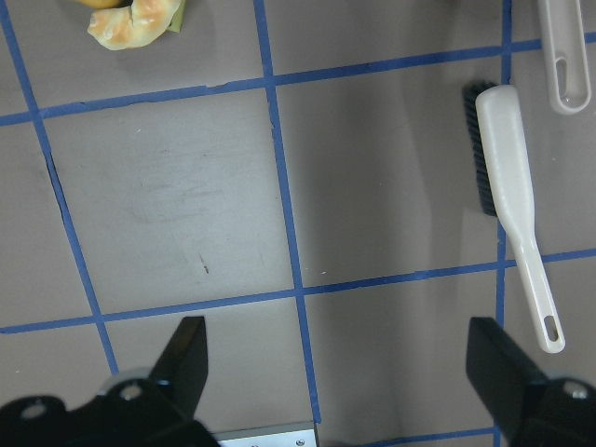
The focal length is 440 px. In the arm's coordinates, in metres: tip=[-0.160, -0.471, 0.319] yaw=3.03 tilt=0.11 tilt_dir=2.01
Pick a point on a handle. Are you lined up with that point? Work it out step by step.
Handle: at (545, 317)
Going straight down, the gripper lands at: (306, 170)
Error right in the picture ~ 0.238 m
Error up in the picture ~ -0.142 m
Picture right, in the arm's axes = (cos(yaw), sin(yaw)) = (cos(3.03), sin(3.03)) = (-0.994, 0.111)
Picture up, in the arm's axes = (-sin(yaw), cos(yaw)) = (-0.111, -0.994)
Move = error right * picture right + error up * picture up = 0.238 * (-0.994, 0.111) + (-0.142) * (-0.111, -0.994) = (-0.221, 0.168) m
Goal = tip + move = (-0.160, -0.471) + (-0.221, 0.168) = (-0.381, -0.303) m
Distance to move = sqrt((-0.221)**2 + 0.168**2) = 0.278 m
Lined up (within 0.02 m)? 0.278 >= 0.02, so no
